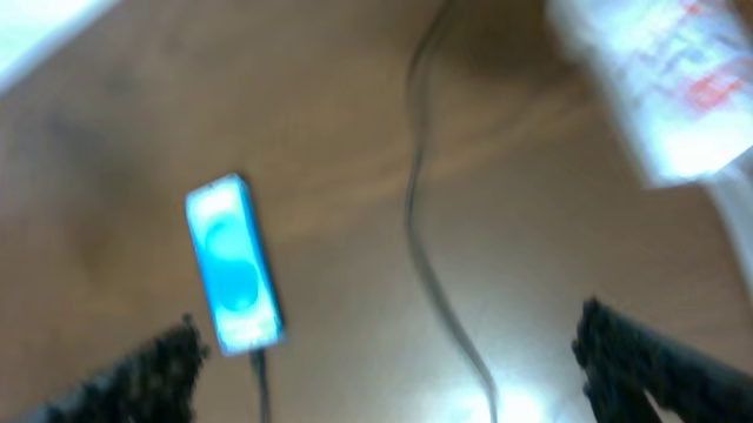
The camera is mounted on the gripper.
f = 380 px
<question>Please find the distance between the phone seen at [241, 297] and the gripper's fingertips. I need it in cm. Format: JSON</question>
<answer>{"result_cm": 29.5}</answer>
